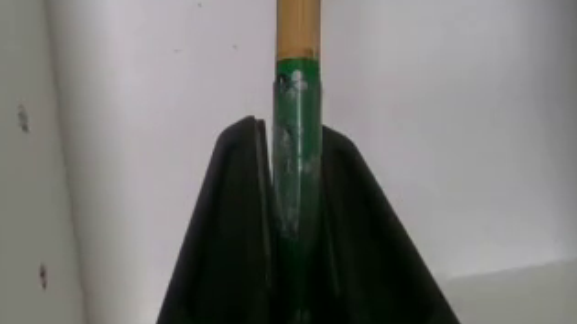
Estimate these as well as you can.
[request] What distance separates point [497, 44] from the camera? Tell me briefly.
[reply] Along the camera's viewing axis, point [497, 44] is 316 mm out.
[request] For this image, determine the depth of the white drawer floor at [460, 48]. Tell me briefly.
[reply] The white drawer floor at [460, 48] appears at a camera distance of 314 mm.
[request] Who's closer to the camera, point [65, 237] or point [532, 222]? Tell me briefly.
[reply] Depth-wise, of point [65, 237] and point [532, 222], the nearer is point [65, 237].
